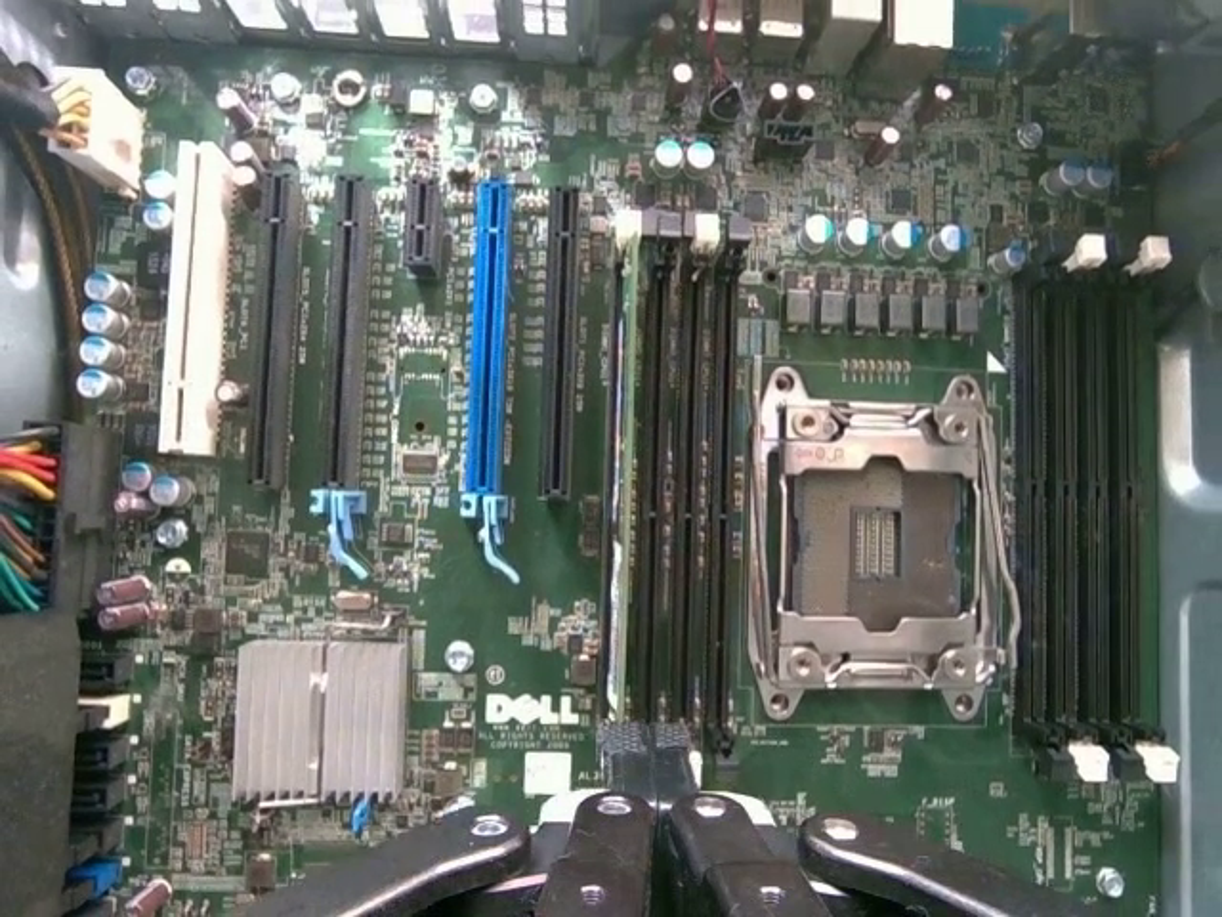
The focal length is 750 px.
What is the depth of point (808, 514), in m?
0.222
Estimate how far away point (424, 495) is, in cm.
21.8
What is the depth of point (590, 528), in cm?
22.1
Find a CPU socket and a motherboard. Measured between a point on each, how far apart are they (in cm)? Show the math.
CPU socket: at (875, 558), depth ≈ 22.3 cm
Motherboard: at (554, 390), depth ≈ 21.8 cm
Difference across the image ≈ 10.7 cm
Depth difference = 22.3 − 21.8 = 0.5 cm
Total distance = √(difference across the image² + depth difference²) = √(10.7² + 0.5²) = 10.7 cm
